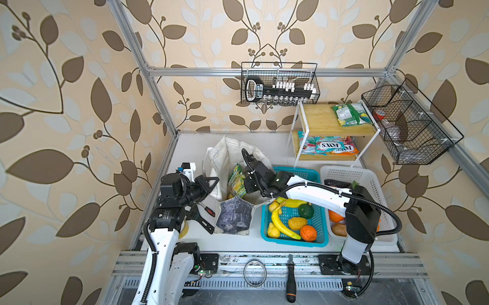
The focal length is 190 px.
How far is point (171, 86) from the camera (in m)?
1.015
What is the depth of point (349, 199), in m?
0.474
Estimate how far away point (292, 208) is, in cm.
89.6
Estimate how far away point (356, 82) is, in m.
0.994
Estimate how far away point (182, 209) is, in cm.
55.6
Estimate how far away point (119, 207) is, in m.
0.776
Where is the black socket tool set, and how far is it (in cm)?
(281, 93), 85.1 cm
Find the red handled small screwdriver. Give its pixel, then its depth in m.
(207, 209), 0.890 m
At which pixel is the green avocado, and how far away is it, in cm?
(306, 211), 83.1 cm
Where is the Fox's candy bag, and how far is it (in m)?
(326, 145), 0.882 m
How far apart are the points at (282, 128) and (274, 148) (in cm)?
17.7
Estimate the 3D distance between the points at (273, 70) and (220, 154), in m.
0.492
